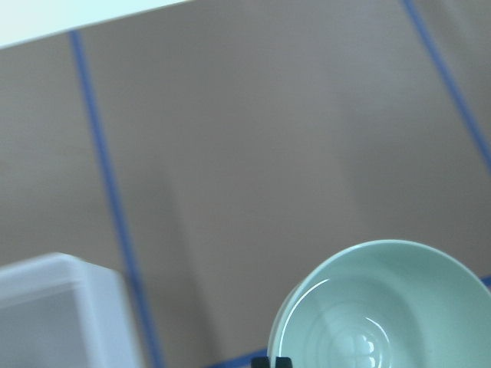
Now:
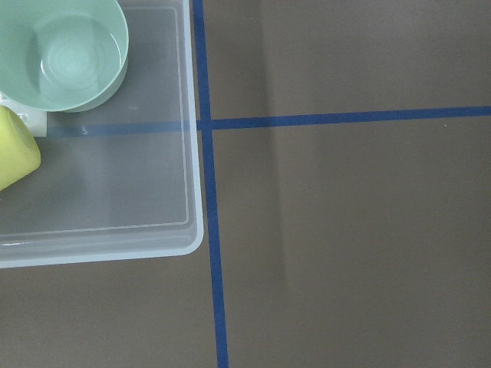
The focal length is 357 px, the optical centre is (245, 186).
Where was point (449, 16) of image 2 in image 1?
[390, 209]
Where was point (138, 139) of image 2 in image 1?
out of view
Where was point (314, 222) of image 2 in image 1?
out of view
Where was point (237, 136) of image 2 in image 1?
out of view
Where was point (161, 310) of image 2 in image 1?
out of view
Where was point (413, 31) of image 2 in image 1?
[357, 234]
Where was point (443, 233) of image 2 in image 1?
out of view
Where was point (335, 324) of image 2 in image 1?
out of view
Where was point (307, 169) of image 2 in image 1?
out of view
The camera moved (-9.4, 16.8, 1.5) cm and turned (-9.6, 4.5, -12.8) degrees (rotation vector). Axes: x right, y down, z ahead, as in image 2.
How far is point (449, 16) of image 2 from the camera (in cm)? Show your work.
Match in image 1: (390, 209)
Lens distortion: small
Without the rotation = (390, 209) rotated by (9.6, -4.5, 12.8) degrees = (356, 177)
Disparity in y = 177 - 16 = 161 px
Pixels from centre = 177 - 186 = -9 px
Depth = (focal length * move down - pixels from centre * move ahead) / disparity = (357 * 16.8 - (-9) * 1.5) / 161 = (5997.6 - (-13.5)) / 161 = 6011.1 / 161 = 37.3 cm
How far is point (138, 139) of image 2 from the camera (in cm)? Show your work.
Match in image 1: out of view, so can't triangulate
Estimated depth ≈ 33.4 cm
